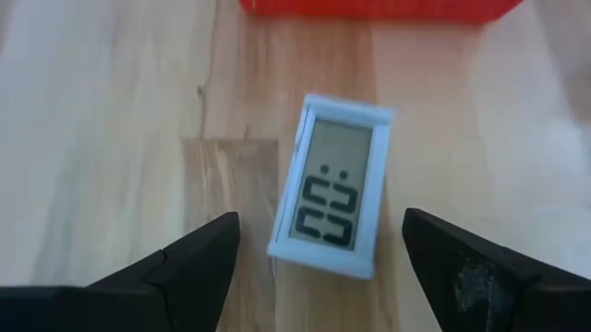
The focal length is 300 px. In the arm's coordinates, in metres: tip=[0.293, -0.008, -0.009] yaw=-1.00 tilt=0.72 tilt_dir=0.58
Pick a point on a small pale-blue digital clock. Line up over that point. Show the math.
Small pale-blue digital clock: at (334, 197)
Going straight down, the gripper lands at: (325, 220)
Error right in the image ≈ 0.003 m
Error up in the image ≈ 0.007 m
Image right, in the arm's axes = (cos(yaw), sin(yaw)) = (cos(-1.00), sin(-1.00)) = (0.540, -0.841)
Image up, in the arm's axes = (-sin(yaw), cos(yaw)) = (0.841, 0.540)
Move = error right · image right + error up · image up = 0.003 · (0.540, -0.841) + 0.007 · (0.841, 0.540) = (0.008, 0.001) m
New position = tip + move = (0.293, -0.008) + (0.008, 0.001) = (0.301, -0.007) m
Distance to move = √(0.008² + 0.001²) = 0.008 m
Lined up before the move (within 0.02 m)? 0.008 < 0.02, so yes
